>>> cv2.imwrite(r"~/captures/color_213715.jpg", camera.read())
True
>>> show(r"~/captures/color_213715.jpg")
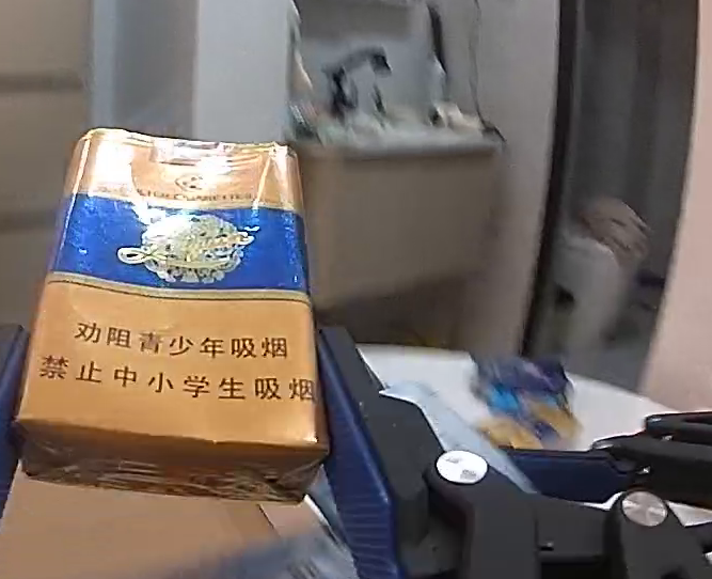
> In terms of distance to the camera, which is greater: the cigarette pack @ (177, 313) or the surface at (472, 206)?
The surface at (472, 206).
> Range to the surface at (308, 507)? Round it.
Roughly 39 cm.
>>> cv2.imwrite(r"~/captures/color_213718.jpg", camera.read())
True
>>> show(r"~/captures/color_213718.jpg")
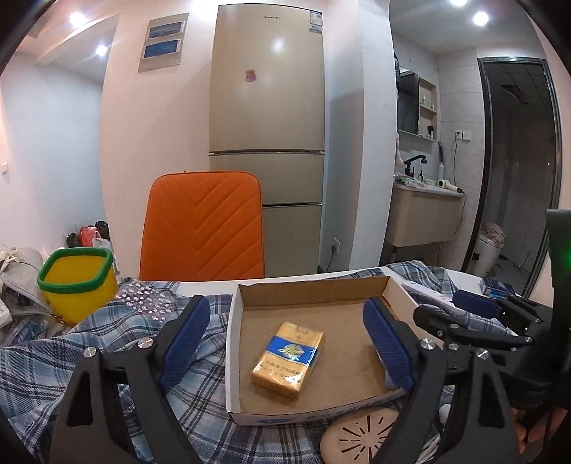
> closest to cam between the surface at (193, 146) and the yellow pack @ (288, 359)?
The yellow pack @ (288, 359).
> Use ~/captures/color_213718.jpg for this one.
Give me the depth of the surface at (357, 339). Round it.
Roughly 26 cm.
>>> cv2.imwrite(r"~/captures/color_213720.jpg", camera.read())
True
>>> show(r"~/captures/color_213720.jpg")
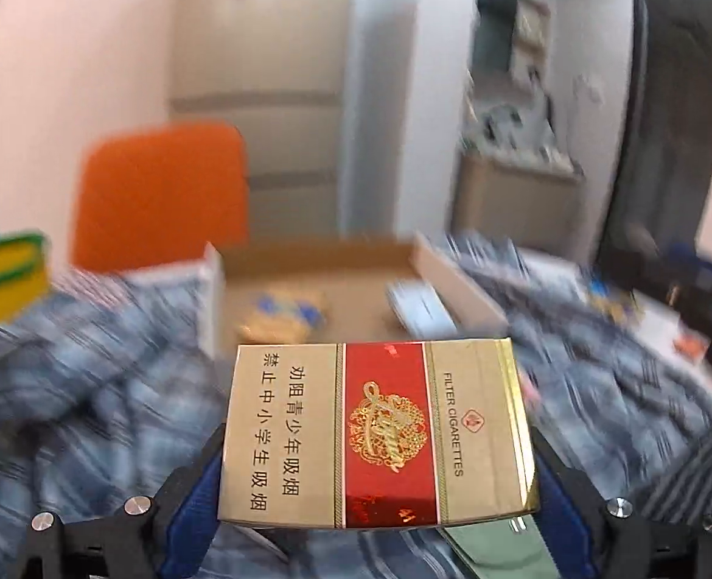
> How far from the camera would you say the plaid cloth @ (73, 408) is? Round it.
Roughly 19 cm.
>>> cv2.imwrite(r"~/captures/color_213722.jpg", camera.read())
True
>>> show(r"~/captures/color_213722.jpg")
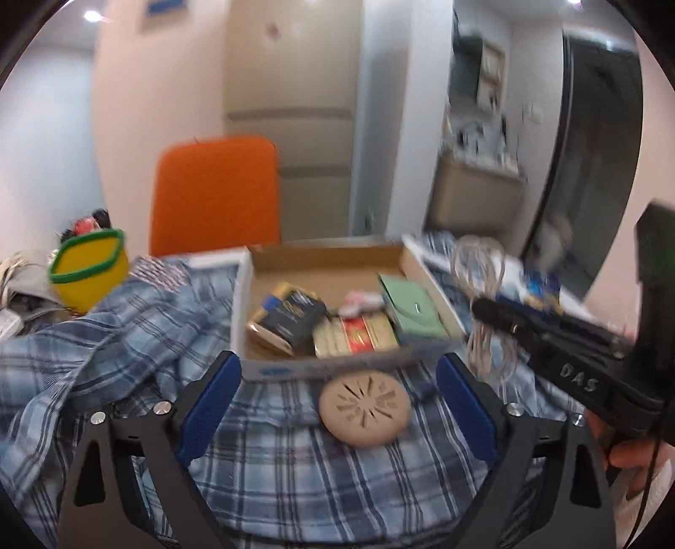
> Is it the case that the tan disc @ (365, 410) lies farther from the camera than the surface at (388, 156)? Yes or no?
No.
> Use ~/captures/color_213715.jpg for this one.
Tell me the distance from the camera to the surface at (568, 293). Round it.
Roughly 252 cm.
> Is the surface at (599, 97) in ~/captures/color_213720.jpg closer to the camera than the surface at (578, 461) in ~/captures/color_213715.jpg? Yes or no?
No.
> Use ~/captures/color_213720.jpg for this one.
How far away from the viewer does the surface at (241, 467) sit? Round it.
Roughly 9 cm.
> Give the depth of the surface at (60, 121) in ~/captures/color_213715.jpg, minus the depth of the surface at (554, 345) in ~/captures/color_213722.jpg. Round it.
96 cm.
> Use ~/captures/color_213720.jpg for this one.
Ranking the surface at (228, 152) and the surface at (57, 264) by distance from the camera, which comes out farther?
The surface at (57, 264).
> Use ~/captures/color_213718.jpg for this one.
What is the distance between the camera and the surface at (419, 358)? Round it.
Roughly 7 cm.
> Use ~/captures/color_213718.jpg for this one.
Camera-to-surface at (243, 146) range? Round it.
Roughly 88 cm.
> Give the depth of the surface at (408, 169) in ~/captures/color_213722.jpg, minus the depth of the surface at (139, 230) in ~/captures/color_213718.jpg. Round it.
-21 cm.
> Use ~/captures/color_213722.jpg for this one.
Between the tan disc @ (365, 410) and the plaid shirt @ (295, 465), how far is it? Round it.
Roughly 8 cm.
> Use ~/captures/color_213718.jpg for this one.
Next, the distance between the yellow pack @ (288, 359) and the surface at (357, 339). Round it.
Roughly 10 cm.
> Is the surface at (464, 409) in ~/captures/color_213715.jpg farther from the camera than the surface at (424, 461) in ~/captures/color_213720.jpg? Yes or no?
Yes.
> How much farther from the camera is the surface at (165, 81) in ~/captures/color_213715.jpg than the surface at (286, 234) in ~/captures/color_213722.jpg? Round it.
26 cm.
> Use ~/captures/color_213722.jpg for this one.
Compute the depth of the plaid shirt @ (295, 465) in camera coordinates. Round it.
Roughly 18 cm.
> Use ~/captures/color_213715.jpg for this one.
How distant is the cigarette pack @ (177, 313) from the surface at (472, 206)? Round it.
Roughly 198 cm.
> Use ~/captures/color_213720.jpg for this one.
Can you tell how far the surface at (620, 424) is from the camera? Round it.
Roughly 22 cm.
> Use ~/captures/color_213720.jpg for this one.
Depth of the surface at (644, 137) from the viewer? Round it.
Roughly 232 cm.
